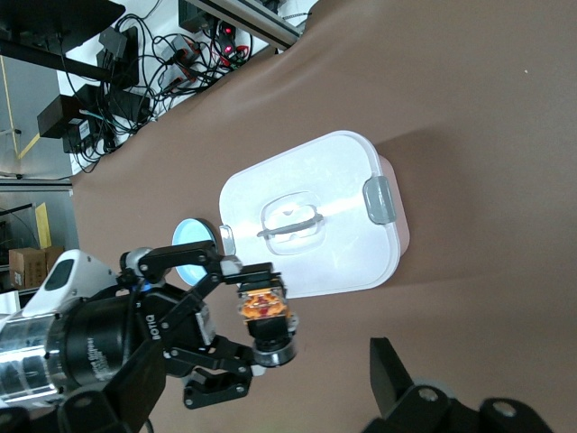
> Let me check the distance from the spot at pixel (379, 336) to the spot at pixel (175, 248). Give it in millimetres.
about 487 millimetres
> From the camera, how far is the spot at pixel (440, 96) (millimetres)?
about 569 millimetres
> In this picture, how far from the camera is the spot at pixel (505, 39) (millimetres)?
about 511 millimetres
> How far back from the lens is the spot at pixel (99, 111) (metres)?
about 1.146 metres
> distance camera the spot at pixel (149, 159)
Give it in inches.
about 41.8 inches
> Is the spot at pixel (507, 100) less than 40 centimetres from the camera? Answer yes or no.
no
